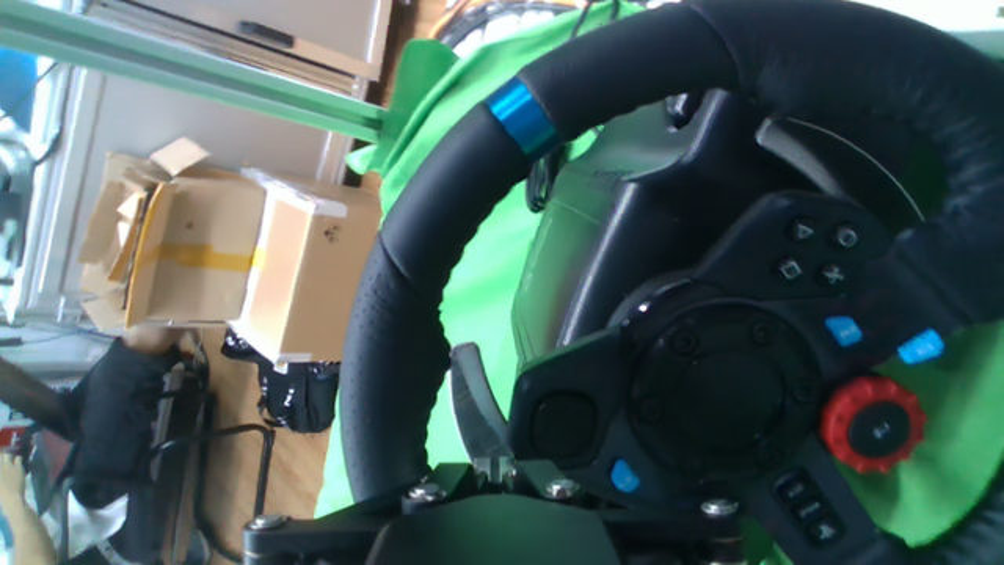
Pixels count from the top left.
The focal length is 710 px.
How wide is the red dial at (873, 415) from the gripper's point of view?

1.4 in

